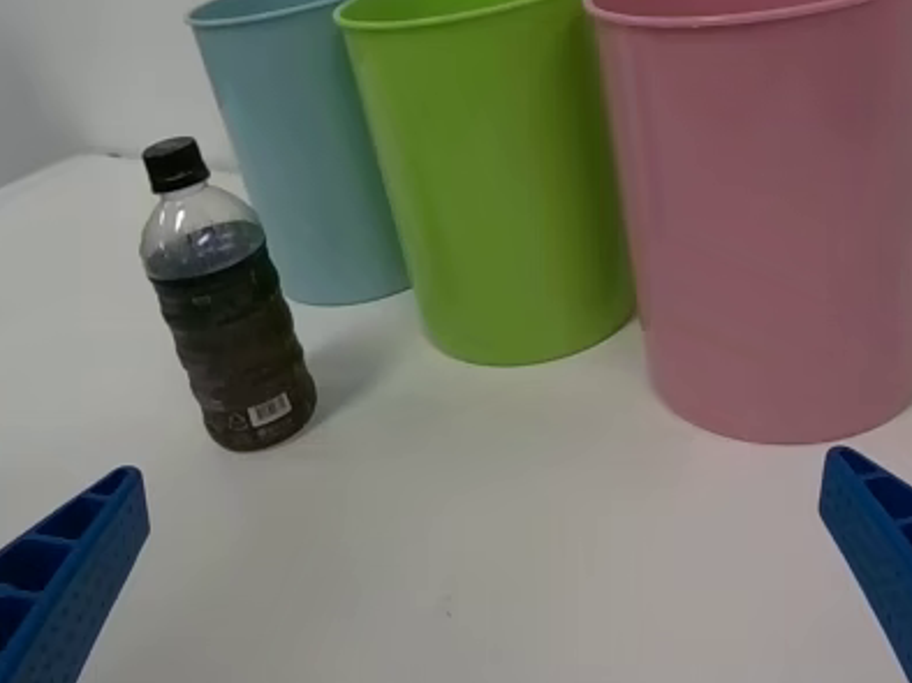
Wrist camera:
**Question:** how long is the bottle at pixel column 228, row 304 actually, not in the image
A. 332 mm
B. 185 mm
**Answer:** B

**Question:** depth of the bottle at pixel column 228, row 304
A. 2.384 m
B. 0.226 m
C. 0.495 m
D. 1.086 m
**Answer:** C

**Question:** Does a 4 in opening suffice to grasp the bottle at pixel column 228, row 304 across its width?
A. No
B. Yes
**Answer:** B

